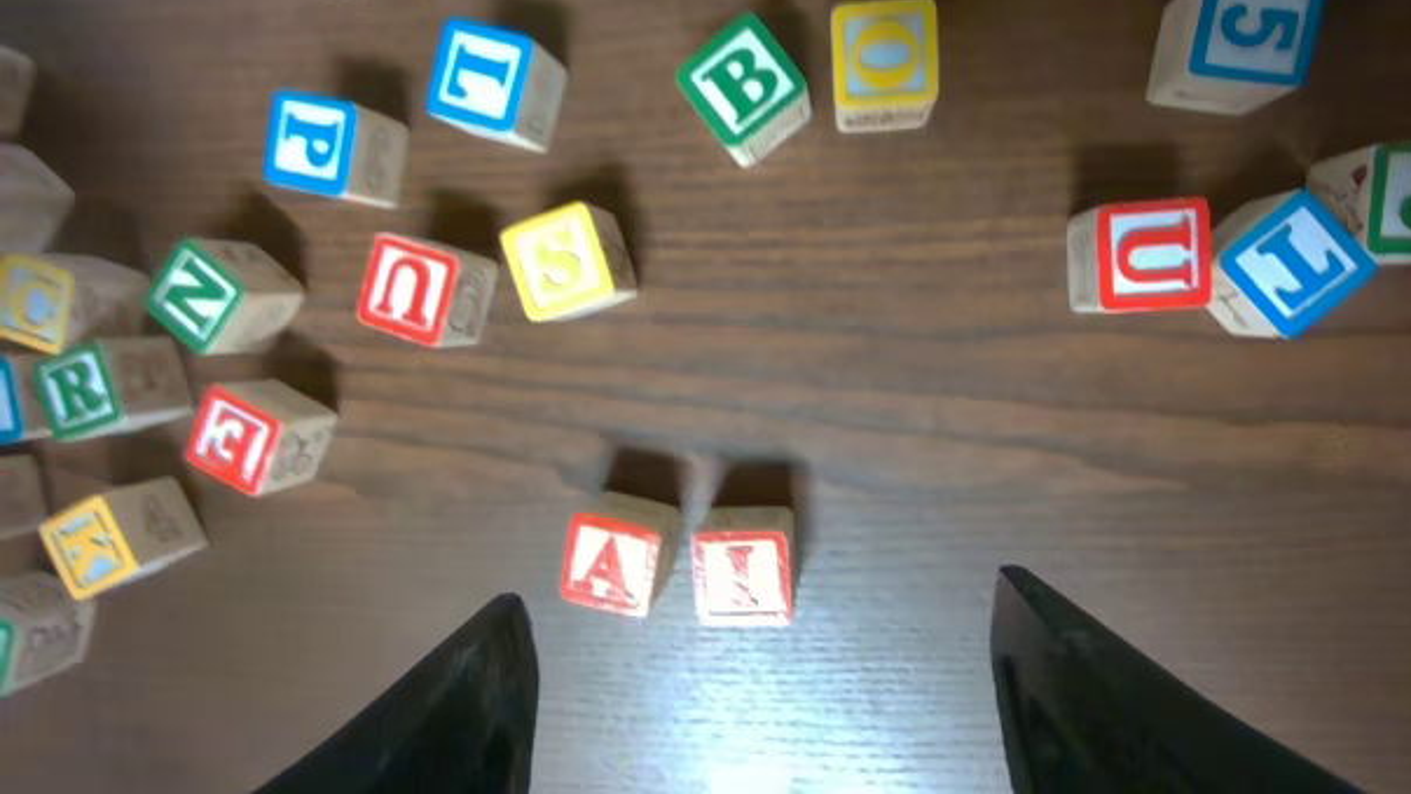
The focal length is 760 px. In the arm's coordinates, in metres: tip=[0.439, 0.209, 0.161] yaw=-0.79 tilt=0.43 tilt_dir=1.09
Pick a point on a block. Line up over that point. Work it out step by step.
Block: at (1241, 24)
Spot straight below the gripper: (812, 462)
Offset right in the picture: about 0.118 m
Offset up in the picture: about 0.126 m
Picture right, in the arm's axes = (cos(yaw), sin(yaw)) = (cos(-0.79), sin(-0.79)) = (0.704, -0.710)
Picture up, in the arm's axes = (-sin(yaw), cos(yaw)) = (0.710, 0.704)
Move = offset right * picture right + offset up * picture up = 0.118 * (0.704, -0.710) + 0.126 * (0.710, 0.704) = (0.173, 0.005) m
Goal = tip + move = (0.439, 0.209) + (0.173, 0.005) = (0.612, 0.214) m
Length of the move = sqrt(0.173^2 + 0.005^2) = 0.173 m
Lined up already (within 0.02 m)? 0.173 >= 0.02, so no
